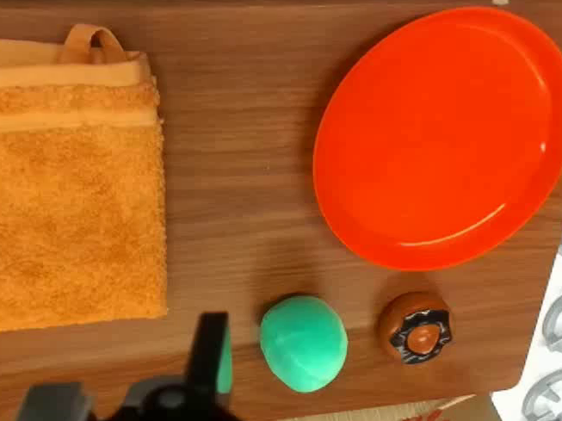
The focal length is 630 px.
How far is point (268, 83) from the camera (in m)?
0.395
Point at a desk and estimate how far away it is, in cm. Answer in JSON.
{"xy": [239, 145], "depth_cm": 41.2}
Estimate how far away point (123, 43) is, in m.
0.365
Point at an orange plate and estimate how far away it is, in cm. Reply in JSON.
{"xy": [445, 136], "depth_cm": 43.9}
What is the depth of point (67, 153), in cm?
36.6
